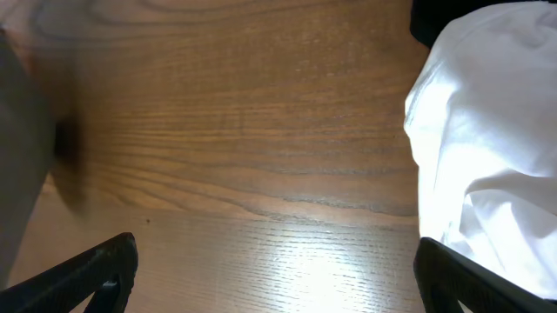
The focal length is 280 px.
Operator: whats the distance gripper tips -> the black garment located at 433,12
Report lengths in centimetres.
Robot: It measures 21.0 centimeters.
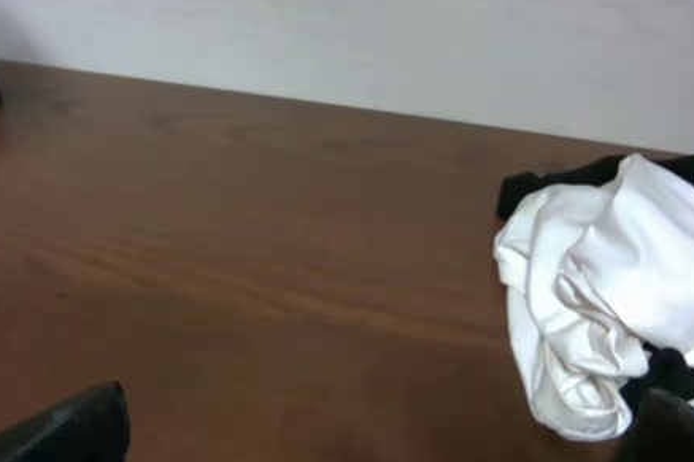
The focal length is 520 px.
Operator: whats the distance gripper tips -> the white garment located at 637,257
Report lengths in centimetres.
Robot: It measures 23.1 centimeters.
